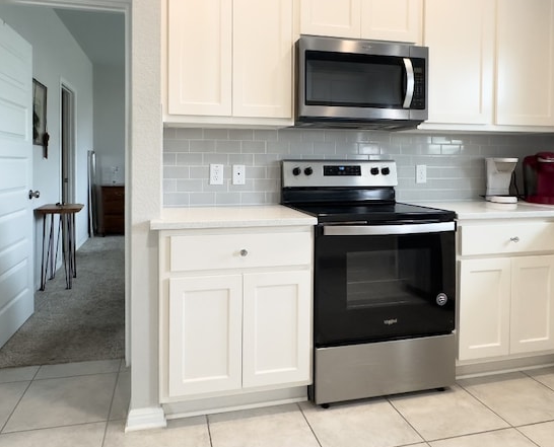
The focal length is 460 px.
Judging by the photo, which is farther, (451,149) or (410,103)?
(451,149)

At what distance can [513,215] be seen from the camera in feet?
7.81

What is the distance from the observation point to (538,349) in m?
2.52

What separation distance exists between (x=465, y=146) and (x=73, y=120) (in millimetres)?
5319

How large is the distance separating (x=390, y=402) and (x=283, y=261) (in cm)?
87

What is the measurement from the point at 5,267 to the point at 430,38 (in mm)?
2804

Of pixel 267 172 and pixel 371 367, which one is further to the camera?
pixel 267 172

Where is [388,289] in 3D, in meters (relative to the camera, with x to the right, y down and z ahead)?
(0.52, 0.31, 2.21)

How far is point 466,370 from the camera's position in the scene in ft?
8.15

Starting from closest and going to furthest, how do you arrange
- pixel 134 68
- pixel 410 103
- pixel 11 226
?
pixel 134 68 < pixel 410 103 < pixel 11 226

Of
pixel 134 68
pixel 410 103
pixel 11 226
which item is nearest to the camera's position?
pixel 134 68

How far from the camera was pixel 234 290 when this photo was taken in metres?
1.98

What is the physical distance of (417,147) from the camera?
2896mm

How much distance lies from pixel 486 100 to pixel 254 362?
1.95m

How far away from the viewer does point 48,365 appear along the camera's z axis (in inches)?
101

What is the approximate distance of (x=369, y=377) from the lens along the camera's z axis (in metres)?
2.17

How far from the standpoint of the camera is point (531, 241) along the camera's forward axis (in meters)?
2.47

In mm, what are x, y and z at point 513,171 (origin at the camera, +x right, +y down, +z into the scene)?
(1546, -336, 3109)

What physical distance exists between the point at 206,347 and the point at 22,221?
1894mm

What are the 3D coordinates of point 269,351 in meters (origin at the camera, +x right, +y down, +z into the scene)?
(-0.03, 0.57, 2.05)

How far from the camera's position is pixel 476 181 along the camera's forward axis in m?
3.04

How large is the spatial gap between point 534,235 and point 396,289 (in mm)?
847

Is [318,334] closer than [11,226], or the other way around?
[318,334]
